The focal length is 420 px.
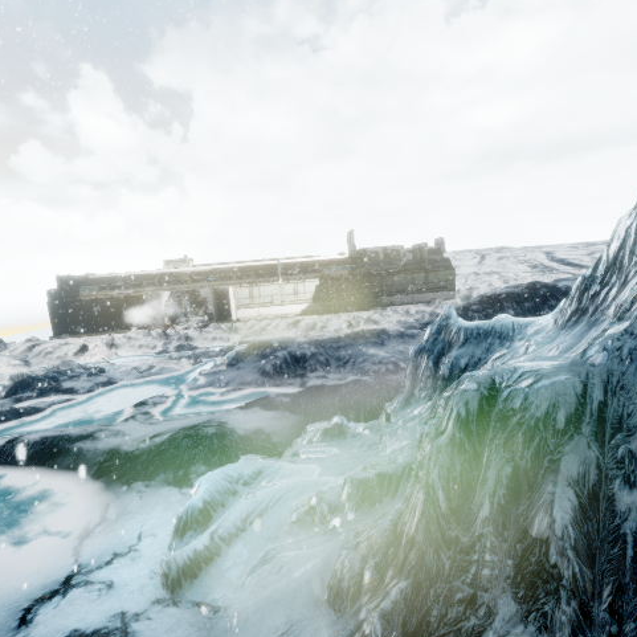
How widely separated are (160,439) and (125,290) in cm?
2636

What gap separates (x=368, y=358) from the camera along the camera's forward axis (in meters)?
17.6

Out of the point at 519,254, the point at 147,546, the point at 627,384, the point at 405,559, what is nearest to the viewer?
the point at 627,384

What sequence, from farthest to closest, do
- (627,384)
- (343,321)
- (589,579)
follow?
(343,321) → (627,384) → (589,579)

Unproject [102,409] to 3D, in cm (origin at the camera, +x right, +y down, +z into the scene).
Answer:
(-851, 364, 1631)

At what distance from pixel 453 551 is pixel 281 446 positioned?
735 centimetres

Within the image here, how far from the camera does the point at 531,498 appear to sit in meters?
2.82

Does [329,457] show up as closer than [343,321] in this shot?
Yes

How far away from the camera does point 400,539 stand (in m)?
3.76

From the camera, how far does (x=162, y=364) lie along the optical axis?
21982mm

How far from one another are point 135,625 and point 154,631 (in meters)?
0.28

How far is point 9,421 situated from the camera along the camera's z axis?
14.6m

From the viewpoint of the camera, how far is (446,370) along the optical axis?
682 cm

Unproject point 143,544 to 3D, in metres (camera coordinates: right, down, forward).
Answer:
(-2.90, 3.77, 6.69)

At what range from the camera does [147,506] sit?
7.99 m

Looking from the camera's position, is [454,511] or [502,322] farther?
[502,322]

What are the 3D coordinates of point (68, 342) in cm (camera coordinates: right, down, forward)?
(-1793, 180, 3003)

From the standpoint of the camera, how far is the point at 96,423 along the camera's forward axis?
1435 cm

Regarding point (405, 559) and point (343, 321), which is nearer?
point (405, 559)

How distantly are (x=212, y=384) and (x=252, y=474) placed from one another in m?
10.5

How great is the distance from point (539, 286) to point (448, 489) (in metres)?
24.1

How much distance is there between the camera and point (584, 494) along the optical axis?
260cm

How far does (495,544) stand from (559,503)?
1.82 feet
